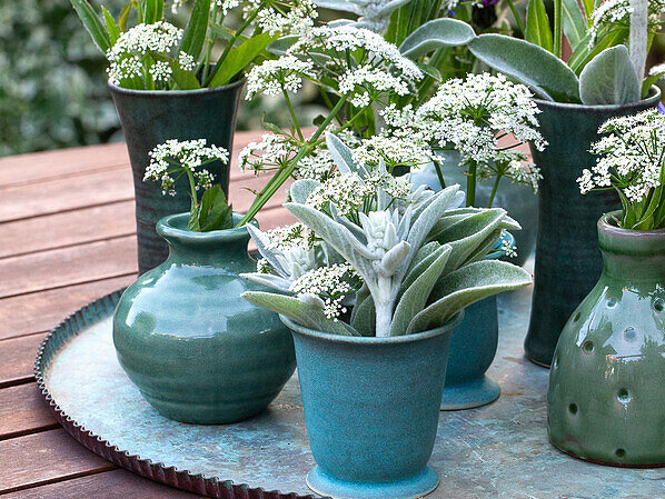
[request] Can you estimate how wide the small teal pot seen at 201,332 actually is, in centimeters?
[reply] 8.3cm
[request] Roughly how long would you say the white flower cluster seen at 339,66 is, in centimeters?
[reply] 8.3cm
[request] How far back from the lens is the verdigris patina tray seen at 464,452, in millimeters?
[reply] 1075mm
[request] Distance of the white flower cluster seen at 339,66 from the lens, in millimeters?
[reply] 1123mm
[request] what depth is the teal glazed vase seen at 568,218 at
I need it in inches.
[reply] 44.9in
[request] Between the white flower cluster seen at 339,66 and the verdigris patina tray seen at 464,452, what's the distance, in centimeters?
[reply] 21.1cm
